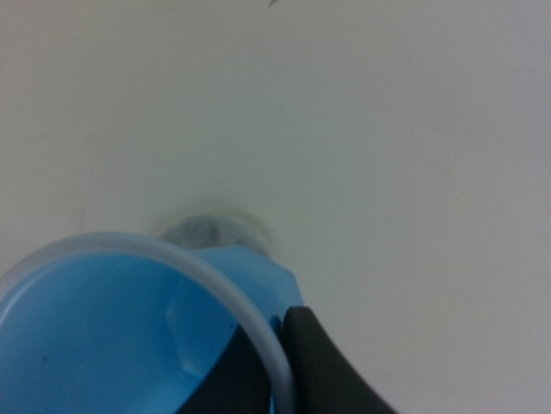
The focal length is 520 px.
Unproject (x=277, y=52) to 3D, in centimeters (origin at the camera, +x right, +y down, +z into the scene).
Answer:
(0.1, -10.3, 34.6)

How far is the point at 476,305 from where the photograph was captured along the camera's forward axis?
310 millimetres

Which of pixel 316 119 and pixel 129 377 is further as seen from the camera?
pixel 316 119

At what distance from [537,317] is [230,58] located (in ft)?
0.807

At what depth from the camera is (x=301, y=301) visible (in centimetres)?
31.9

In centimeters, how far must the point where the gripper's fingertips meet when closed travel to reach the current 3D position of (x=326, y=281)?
20.3

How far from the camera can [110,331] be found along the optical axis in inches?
6.37

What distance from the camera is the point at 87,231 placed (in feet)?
1.115

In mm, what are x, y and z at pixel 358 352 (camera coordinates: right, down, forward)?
(49, 86, 311)

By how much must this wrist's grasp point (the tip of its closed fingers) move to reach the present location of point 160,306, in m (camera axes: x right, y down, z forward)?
(-0.039, 0.002, 0.057)

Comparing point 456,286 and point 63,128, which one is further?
point 63,128

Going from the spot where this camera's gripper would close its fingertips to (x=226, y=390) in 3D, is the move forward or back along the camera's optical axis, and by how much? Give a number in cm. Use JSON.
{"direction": "back", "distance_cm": 3.8}

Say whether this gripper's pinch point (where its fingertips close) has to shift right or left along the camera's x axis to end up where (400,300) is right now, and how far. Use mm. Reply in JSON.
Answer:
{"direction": "right", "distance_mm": 74}

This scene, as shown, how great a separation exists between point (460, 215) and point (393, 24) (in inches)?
5.09

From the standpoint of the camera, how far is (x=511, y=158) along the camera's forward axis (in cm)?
32.1

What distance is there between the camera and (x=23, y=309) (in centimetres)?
15.2

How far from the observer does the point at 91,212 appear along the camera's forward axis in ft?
1.122

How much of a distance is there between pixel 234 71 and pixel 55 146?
0.440 ft

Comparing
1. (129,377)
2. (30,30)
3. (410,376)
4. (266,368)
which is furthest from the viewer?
(30,30)

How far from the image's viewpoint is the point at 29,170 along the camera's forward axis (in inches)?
13.83

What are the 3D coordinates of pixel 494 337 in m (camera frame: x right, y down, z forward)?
(0.124, 0.074, 0.306)

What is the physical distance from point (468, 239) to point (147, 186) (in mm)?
203

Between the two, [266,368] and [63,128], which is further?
[63,128]

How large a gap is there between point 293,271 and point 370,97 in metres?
0.121

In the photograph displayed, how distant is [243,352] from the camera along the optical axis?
0.093 meters

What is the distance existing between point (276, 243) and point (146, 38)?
0.557 ft

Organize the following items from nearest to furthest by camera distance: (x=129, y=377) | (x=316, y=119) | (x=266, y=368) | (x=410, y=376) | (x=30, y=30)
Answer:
(x=266, y=368), (x=129, y=377), (x=410, y=376), (x=316, y=119), (x=30, y=30)
